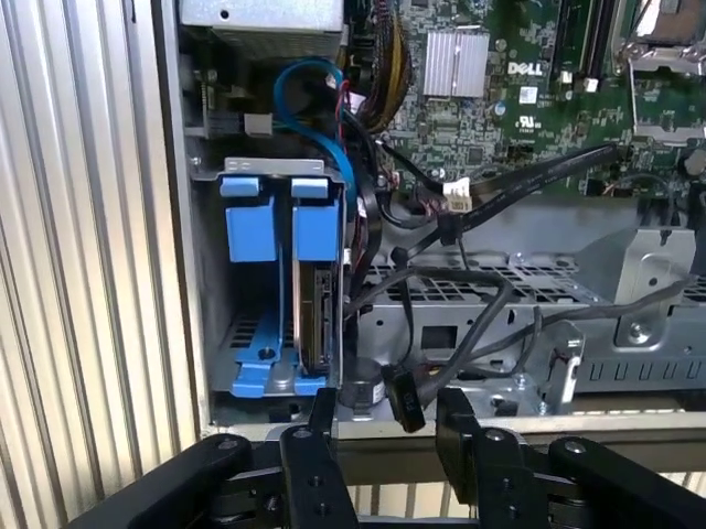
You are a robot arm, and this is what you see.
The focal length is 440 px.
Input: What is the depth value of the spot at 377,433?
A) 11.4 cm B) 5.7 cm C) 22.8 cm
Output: C
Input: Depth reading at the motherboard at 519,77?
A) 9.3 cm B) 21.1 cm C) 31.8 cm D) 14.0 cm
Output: C
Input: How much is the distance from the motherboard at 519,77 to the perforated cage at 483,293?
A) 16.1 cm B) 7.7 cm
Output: A
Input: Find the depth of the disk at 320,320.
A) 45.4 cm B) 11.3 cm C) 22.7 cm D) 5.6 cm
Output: C
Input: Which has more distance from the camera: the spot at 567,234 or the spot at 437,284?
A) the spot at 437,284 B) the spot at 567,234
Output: B
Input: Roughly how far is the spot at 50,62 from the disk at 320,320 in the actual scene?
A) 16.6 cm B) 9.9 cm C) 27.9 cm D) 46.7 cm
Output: C
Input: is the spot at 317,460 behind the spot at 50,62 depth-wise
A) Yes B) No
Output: B
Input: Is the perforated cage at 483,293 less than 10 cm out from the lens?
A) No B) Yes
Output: A
